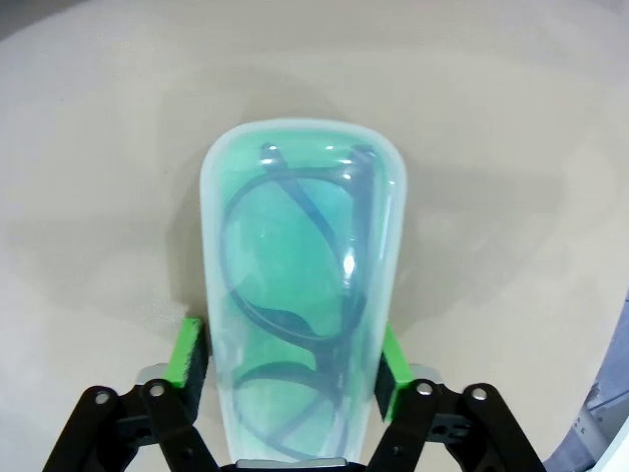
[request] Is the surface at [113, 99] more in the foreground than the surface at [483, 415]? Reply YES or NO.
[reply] NO
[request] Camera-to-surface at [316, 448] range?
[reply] 13.8 centimeters
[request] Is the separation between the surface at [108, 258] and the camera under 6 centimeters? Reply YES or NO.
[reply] NO
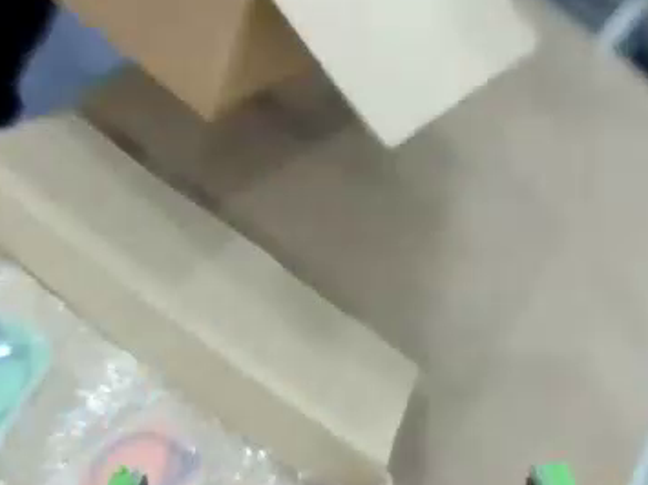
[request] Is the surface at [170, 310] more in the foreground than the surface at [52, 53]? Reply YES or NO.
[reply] YES
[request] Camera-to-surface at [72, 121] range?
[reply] 44.4 centimeters
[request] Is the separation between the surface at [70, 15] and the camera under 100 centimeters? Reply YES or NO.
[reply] NO
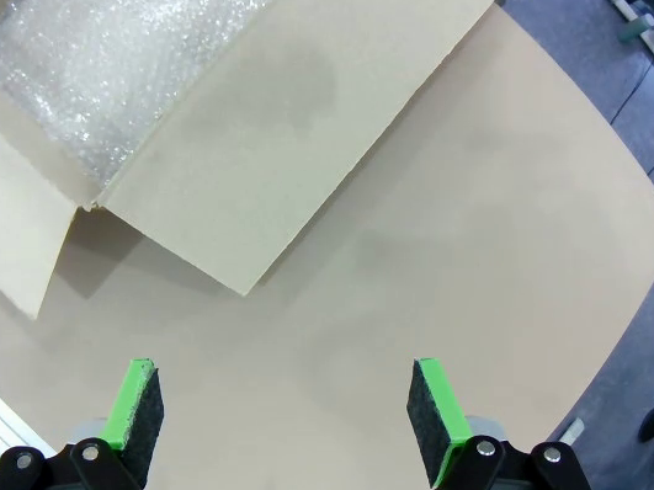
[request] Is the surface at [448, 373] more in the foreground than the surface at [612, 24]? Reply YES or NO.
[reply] YES
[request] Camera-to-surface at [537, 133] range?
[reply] 37.5 centimeters
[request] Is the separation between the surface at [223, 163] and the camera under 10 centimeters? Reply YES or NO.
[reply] NO
